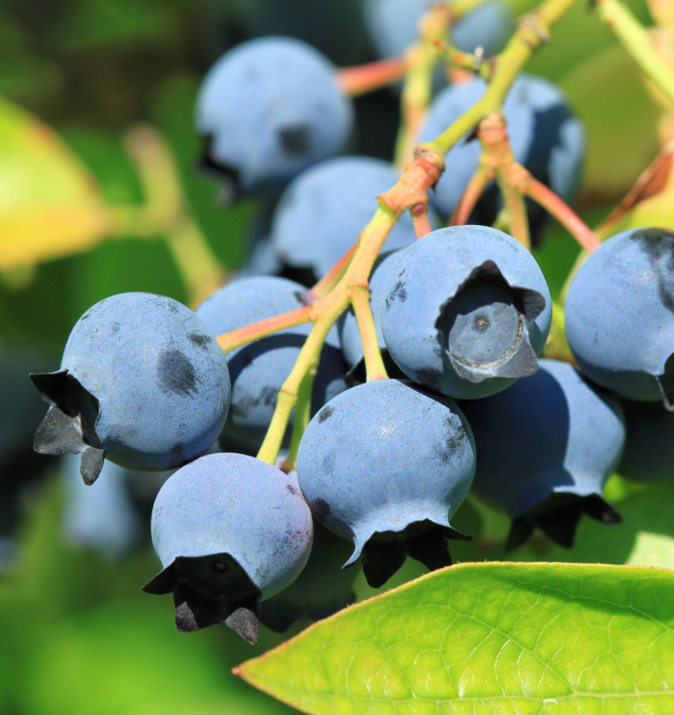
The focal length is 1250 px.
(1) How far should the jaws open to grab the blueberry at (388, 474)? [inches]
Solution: 0.6 inches
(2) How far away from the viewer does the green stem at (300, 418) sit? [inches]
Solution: 4.5 inches
